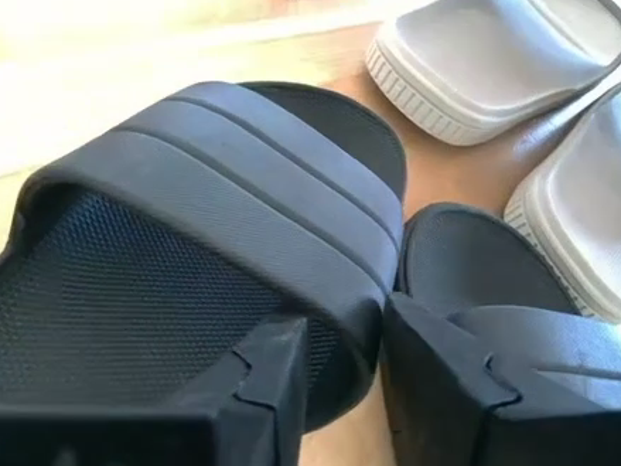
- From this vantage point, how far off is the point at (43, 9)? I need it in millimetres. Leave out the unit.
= 183
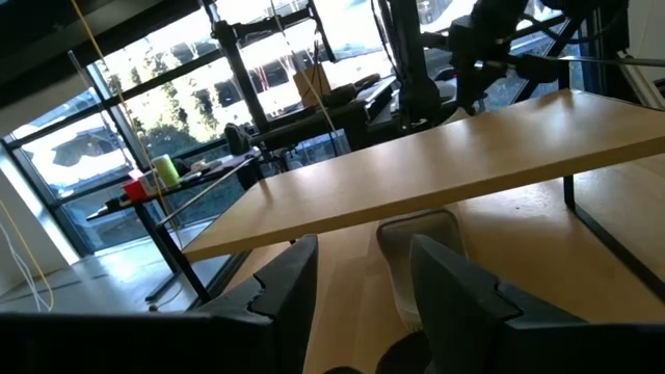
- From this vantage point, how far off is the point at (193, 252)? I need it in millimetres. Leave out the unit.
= 317
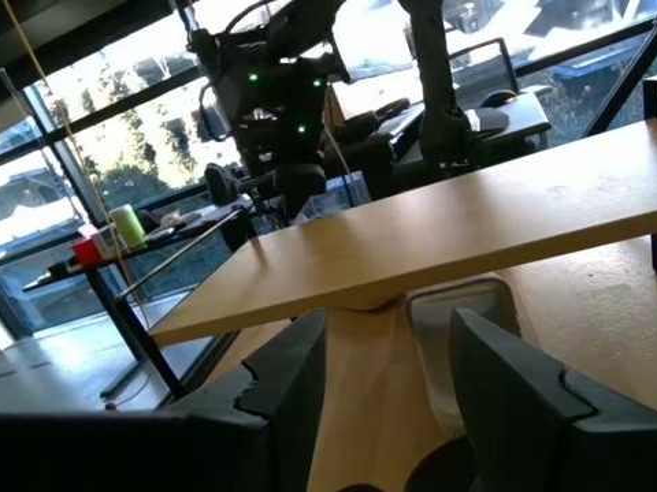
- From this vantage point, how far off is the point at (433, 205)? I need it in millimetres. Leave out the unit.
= 363
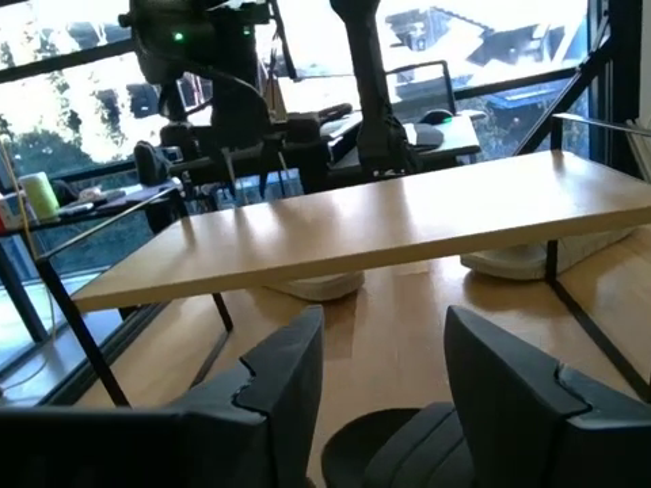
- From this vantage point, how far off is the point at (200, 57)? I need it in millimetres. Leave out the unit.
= 451
